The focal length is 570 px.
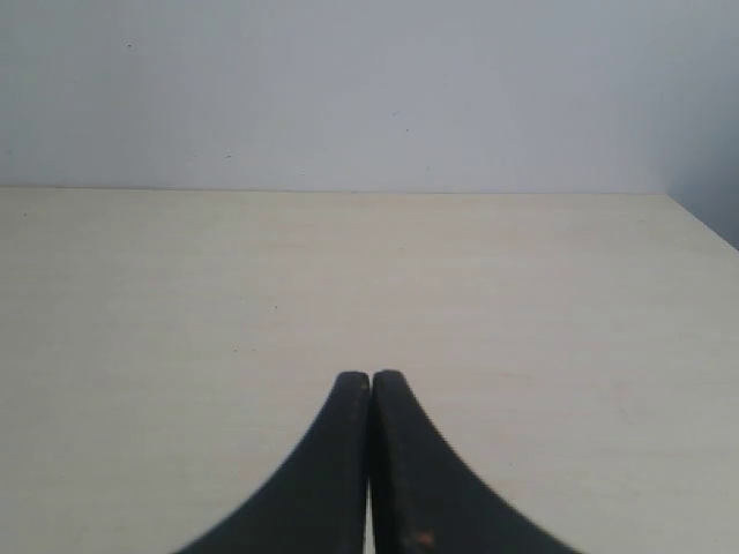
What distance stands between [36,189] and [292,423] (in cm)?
49.1

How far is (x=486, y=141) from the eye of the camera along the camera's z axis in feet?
2.11

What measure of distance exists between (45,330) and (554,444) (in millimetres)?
365

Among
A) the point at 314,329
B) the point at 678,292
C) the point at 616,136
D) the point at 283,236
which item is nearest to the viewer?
the point at 314,329

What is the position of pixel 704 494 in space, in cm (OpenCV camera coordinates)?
(18.2, 13.0, 31.0)

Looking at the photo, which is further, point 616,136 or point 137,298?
point 616,136

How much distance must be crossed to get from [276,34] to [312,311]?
306 mm

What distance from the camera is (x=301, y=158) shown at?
2.140ft

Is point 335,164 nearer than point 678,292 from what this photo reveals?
No

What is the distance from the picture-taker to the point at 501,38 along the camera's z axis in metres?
0.59

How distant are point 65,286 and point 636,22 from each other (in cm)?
60.1

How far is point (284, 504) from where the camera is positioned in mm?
70

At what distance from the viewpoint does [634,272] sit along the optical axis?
51.6cm

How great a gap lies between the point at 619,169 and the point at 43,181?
667 millimetres

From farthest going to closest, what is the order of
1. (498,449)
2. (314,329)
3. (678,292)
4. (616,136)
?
(616,136)
(678,292)
(314,329)
(498,449)

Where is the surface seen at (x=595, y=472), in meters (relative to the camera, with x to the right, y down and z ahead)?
(0.127, 0.122, 0.321)

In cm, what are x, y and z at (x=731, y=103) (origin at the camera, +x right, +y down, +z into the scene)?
(40.2, -16.7, 63.6)

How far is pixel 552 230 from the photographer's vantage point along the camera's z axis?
0.59 metres

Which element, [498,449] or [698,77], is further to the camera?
[698,77]

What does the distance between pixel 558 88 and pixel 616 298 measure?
257mm

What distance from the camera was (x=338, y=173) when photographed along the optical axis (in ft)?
2.17

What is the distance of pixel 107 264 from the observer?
51.5 centimetres

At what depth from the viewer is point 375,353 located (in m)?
0.41
